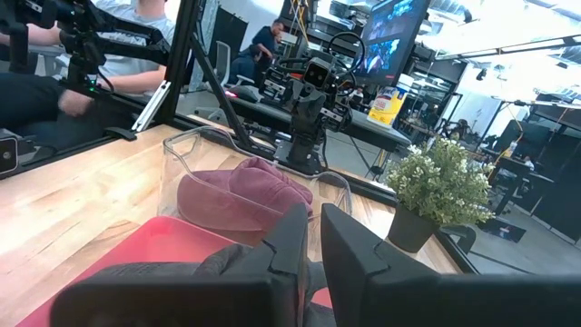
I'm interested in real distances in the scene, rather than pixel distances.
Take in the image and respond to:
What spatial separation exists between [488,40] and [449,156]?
16.958ft

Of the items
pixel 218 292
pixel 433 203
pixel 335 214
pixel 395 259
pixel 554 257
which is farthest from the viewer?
pixel 554 257

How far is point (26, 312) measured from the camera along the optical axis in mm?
237

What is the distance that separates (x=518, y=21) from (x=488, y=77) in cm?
83.5

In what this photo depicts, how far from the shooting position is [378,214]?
2.324ft

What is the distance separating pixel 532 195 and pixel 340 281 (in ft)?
17.519

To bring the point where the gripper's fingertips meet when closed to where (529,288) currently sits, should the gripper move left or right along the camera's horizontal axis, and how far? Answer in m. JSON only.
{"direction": "right", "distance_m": 0.019}

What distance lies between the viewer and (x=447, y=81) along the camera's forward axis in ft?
15.987

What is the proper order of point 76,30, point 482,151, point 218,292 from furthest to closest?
1. point 482,151
2. point 76,30
3. point 218,292

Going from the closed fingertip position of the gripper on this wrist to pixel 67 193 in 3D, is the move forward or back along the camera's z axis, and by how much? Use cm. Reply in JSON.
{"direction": "forward", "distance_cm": 27.6}

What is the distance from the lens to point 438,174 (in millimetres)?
488

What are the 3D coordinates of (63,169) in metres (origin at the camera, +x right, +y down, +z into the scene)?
(-0.340, 0.007, 0.434)

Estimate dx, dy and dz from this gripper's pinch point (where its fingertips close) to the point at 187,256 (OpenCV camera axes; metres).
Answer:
(-0.114, 0.074, 0.185)

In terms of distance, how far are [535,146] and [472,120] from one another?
35.68 inches

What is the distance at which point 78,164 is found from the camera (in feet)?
1.507

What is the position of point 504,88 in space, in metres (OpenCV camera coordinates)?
(3.377, -1.201, 4.570)

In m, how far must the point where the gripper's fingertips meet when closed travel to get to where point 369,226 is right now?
0.555

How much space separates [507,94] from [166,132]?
541.7 centimetres

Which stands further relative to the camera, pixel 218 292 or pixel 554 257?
pixel 554 257

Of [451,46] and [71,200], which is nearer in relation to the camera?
[71,200]

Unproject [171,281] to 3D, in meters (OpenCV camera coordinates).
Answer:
(-0.014, 0.014, 0.034)

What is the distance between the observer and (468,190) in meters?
0.485

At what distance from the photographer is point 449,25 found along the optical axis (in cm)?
459.5

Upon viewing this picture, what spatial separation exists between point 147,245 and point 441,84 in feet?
18.145

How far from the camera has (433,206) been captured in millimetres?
495

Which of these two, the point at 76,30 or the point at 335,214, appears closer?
the point at 335,214

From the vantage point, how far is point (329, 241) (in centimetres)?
9.2
